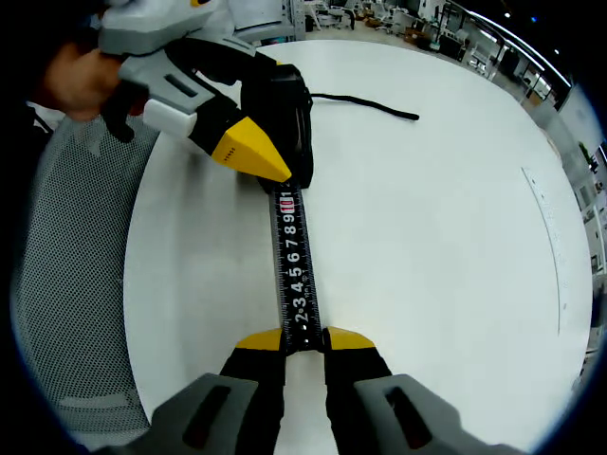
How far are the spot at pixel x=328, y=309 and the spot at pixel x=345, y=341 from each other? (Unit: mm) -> Somewhere around 44 millimetres.
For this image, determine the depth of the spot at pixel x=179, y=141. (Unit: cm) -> Around 19.7 centimetres.
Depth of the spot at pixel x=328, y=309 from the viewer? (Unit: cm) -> It's roughly 13.0 centimetres from the lens.
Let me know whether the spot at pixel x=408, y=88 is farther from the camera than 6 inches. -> yes
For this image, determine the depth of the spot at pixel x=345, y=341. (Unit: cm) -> Around 8.6 centimetres.
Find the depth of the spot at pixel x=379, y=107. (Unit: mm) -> 197 millimetres.
